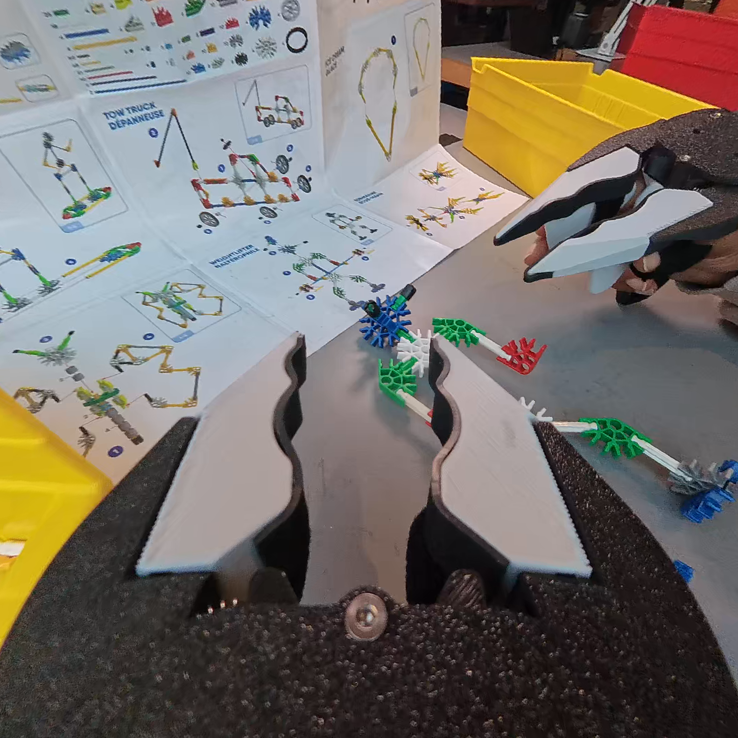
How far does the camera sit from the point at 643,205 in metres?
0.223

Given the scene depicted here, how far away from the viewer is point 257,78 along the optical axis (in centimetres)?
31.5

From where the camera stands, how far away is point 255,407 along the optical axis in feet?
0.319

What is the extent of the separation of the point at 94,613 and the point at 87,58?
330mm

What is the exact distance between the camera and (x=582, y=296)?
1.126ft

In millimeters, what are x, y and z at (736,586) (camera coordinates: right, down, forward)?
(182, 109, 181)

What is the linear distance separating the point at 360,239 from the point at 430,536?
0.337m

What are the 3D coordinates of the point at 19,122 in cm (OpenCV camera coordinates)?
(-23.0, -16.1, 25.5)

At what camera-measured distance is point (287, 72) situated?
324mm

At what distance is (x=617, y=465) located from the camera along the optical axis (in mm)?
224

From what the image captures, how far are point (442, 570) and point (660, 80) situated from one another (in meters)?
0.821

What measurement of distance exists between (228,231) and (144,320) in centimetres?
12.8

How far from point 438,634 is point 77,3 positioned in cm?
34.5

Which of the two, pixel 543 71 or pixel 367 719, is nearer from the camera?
pixel 367 719

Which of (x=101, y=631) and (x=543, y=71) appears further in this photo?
(x=543, y=71)

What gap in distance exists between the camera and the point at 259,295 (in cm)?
29.9

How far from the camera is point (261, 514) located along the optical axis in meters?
0.069

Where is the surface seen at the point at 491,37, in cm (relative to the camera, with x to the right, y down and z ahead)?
(86.9, -233.6, 272.6)

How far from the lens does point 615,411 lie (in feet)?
0.830

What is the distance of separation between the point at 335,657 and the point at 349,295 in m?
0.281
